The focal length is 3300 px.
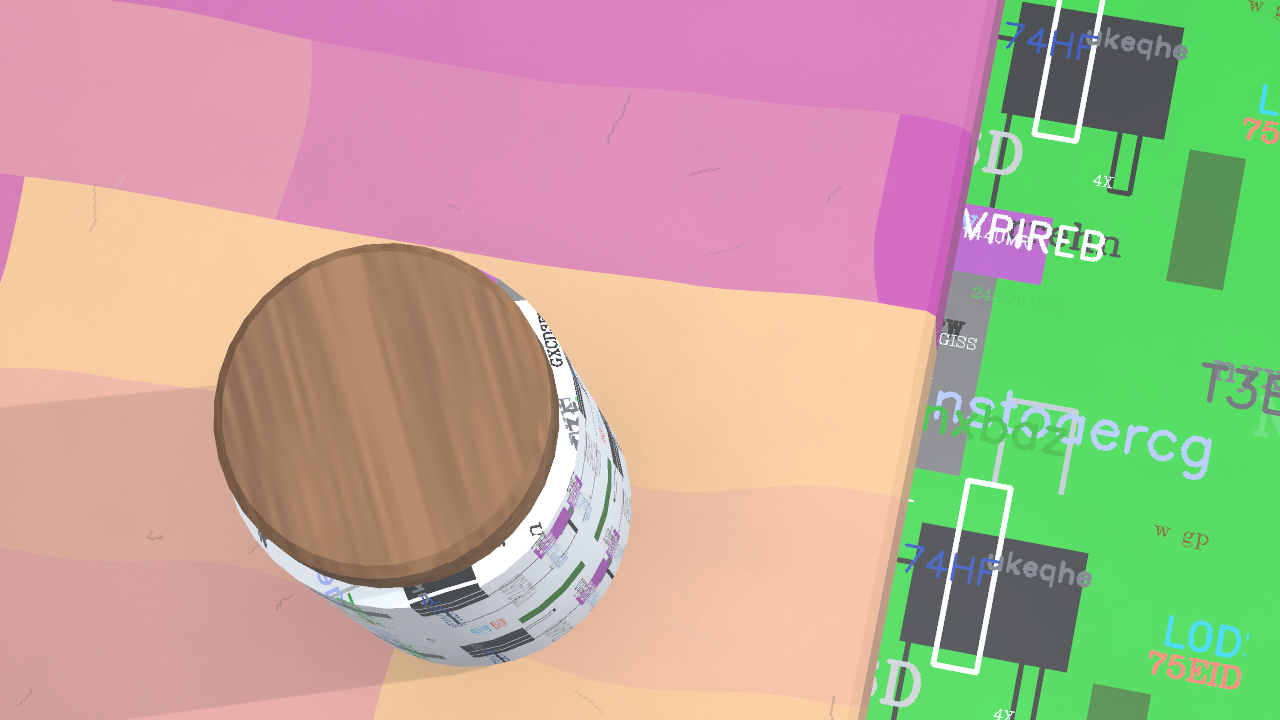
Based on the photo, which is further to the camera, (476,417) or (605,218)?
(605,218)

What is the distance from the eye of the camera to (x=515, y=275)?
2.289 ft

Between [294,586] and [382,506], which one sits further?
[294,586]

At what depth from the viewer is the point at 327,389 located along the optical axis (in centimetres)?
58.3

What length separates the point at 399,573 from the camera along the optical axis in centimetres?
57.6

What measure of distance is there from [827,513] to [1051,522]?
0.95 meters

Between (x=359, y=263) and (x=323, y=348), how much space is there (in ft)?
0.05

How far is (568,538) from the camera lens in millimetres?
615

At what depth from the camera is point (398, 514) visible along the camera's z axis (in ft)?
1.89

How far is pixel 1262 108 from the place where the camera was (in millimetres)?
1653

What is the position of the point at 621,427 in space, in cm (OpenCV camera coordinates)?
(-0.4, 1.4, 68.8)

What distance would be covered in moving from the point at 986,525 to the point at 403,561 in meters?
1.07

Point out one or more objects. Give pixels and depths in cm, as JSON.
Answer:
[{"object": "jar", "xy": [422, 454], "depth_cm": 57.8}]

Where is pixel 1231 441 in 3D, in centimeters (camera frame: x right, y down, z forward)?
(29.0, 4.0, 161.8)

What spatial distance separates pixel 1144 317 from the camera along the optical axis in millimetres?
1636

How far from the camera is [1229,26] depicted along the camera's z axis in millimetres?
1664

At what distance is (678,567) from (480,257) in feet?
0.26
